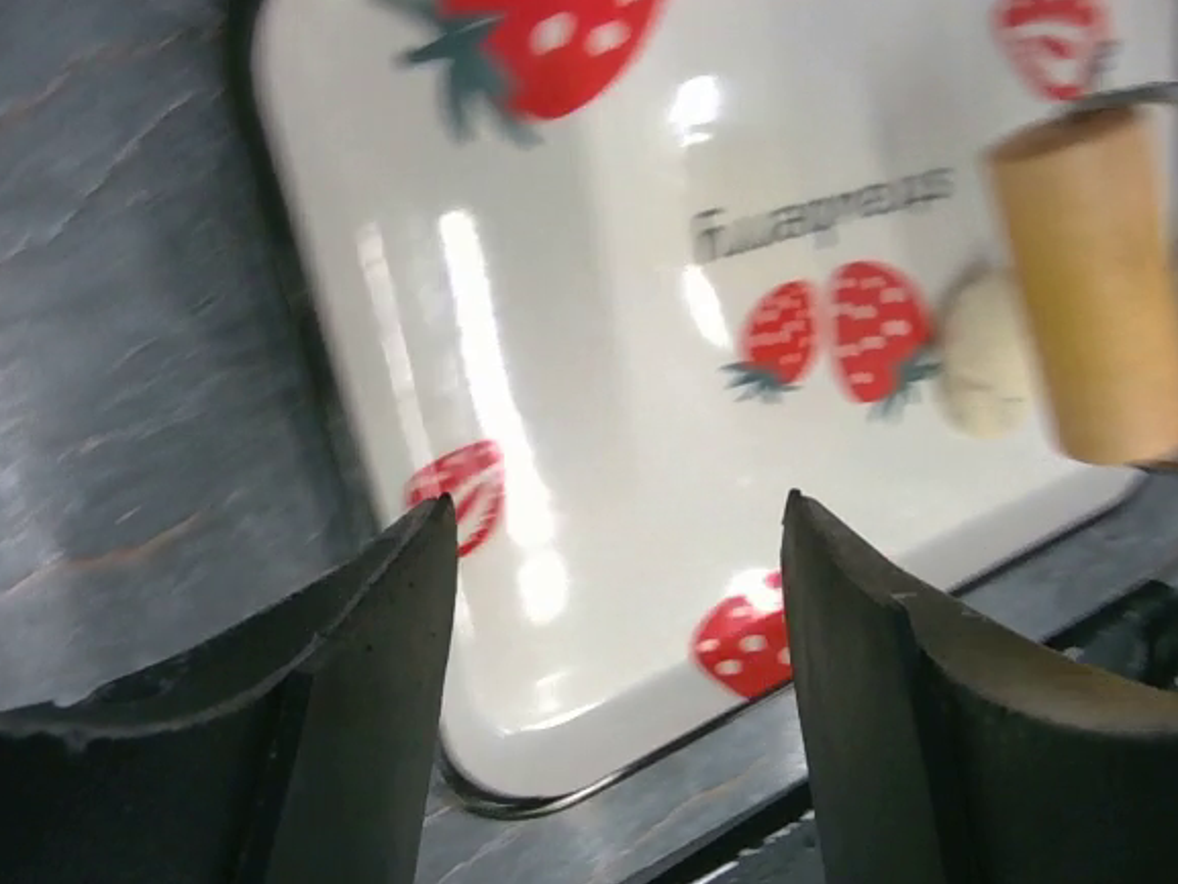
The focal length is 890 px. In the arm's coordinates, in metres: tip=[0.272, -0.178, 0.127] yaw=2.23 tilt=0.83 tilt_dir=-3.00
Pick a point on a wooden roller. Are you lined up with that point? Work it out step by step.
Wooden roller: pixel (1078, 188)
Going straight down, the gripper lands at: (433, 407)
Gap right in the image ≈ 0.141 m
Gap up in the image ≈ 0.059 m
Image right, in the arm's axes = (cos(yaw), sin(yaw)) = (cos(2.23), sin(2.23)) = (-0.612, 0.790)
Image up, in the arm's axes = (-sin(yaw), cos(yaw)) = (-0.790, -0.612)
Move = gap right × image right + gap up × image up = 0.141 × (-0.612, 0.790) + 0.059 × (-0.790, -0.612) = (-0.133, 0.075) m
Target = tip + move = (0.272, -0.178) + (-0.133, 0.075) = (0.139, -0.103) m
Length of the move = √((-0.133)² + 0.075²) = 0.153 m
Lined up (within 0.02 m)? 0.153 ≥ 0.02, so no
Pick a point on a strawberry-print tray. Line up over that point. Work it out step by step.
Strawberry-print tray: pixel (627, 121)
Going straight down, the gripper lands at: (433, 407)
Gap right in the image ≈ 0.059 m
Gap up in the image ≈ 0.079 m
Image right, in the arm's axes = (cos(yaw), sin(yaw)) = (cos(2.23), sin(2.23)) = (-0.612, 0.790)
Image up, in the arm's axes = (-sin(yaw), cos(yaw)) = (-0.790, -0.612)
Move = gap right × image right + gap up × image up = 0.059 × (-0.612, 0.790) + 0.079 × (-0.790, -0.612) = (-0.099, -0.002) m
Target = tip + move = (0.272, -0.178) + (-0.099, -0.002) = (0.173, -0.180) m
Length of the move = √((-0.099)² + (-0.002)²) = 0.099 m
Lined up to begin with (within 0.02 m)? 0.099 ≥ 0.02, so no
